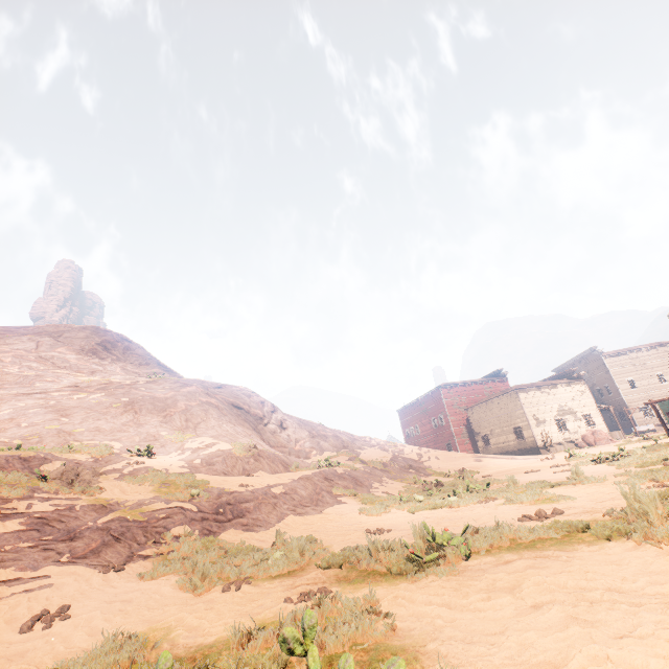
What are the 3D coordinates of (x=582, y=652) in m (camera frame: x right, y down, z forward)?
(1.56, 2.00, 2.10)

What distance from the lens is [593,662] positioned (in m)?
2.03

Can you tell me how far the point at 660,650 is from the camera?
6.53 feet

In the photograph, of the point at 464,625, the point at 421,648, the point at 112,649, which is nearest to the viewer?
the point at 421,648

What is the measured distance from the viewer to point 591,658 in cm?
206

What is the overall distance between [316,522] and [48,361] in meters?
27.5

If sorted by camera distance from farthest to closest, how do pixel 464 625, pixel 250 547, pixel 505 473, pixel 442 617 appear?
pixel 505 473, pixel 250 547, pixel 442 617, pixel 464 625

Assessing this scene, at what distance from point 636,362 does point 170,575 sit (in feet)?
205

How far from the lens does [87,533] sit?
273 inches

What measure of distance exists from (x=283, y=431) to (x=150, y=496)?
18599 mm

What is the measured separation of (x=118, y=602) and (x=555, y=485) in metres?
10.7

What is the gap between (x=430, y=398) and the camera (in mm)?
51500

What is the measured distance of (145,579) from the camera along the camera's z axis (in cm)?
568

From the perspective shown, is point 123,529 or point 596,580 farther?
point 123,529

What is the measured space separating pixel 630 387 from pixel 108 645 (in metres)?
68.0

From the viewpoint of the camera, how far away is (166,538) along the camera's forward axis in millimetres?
7418

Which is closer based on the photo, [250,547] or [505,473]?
[250,547]

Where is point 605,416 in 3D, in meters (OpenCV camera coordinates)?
(41.10, 12.43, 50.69)

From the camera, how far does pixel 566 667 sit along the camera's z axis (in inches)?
79.0

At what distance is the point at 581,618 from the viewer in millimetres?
2535

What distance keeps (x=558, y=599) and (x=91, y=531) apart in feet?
27.5

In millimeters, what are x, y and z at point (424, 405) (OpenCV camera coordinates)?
(14360, 11206, 53125)

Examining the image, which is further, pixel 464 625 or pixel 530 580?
pixel 530 580
